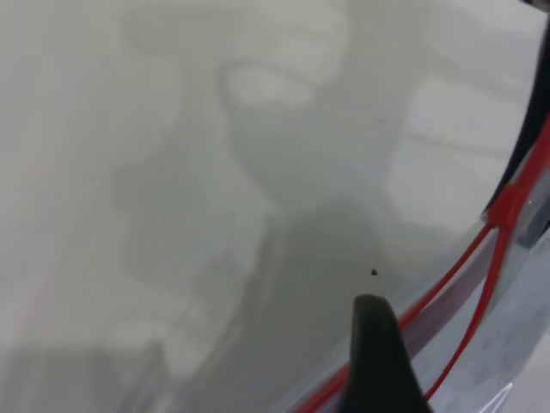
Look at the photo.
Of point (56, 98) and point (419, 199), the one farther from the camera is point (419, 199).
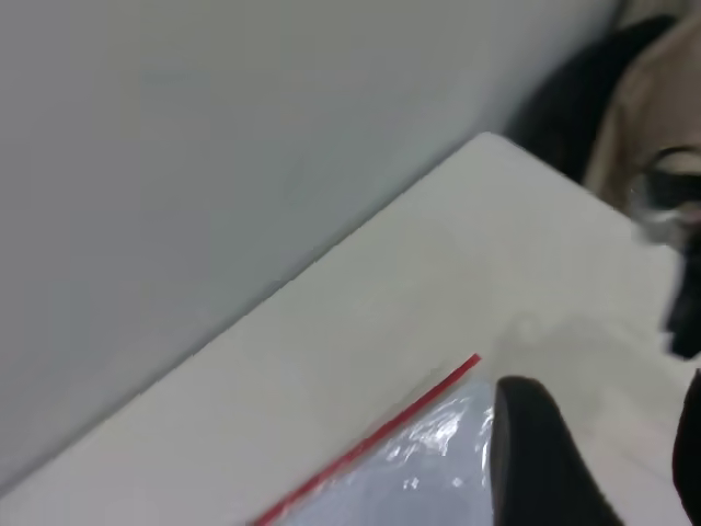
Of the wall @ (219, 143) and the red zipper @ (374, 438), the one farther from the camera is the red zipper.
